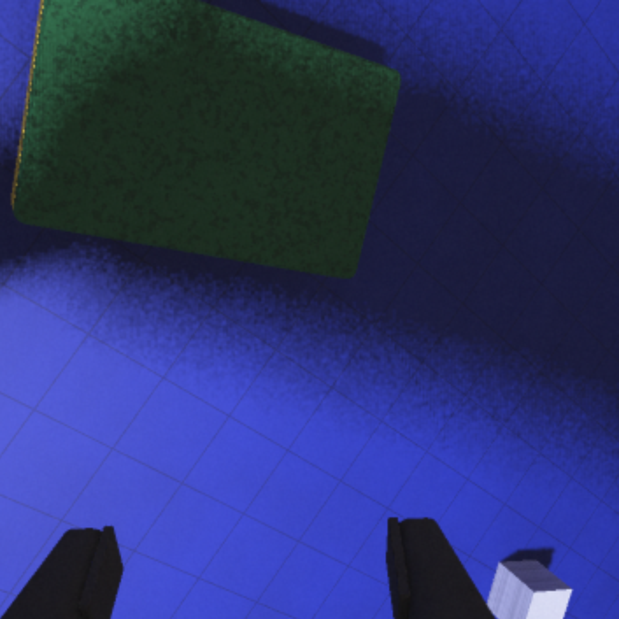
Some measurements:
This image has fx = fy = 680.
How far are the fingers' ends from the sponge at (x=200, y=134)? Use millimetres. No need to be exact. Answer in JSON. -> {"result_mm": 125}
Check the distance from my fingertips to the block at (x=528, y=597). Use millimetres. No need to be exact. Answer in JSON. -> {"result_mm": 257}
Left or right: which way must the jaws travel to line up with the point at (x=206, y=78)? Answer in JSON. -> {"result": "left"}
Going 60mm along the direction the fingers point: short of the point at (x=99, y=321) still? Answer in JSON. -> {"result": true}
What is the lateral distance, with direction, from the gripper tips to the point at (x=99, y=321)? Use millimetres. No need to be exact. Answer in JSON. Count right as positive. -> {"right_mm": -60}
Forward distance along the tool axis, fingertips to the point at (x=206, y=78)? Use millimetres. No need to be exact. Answer in JSON. -> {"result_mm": 124}
Determine the vertical component, in the gripper camera image, of the point at (x=206, y=78)'s offset from the gripper's pointing line. Use millimetres. No need to be exact. Answer in JSON. Positive means up. -> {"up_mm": 47}
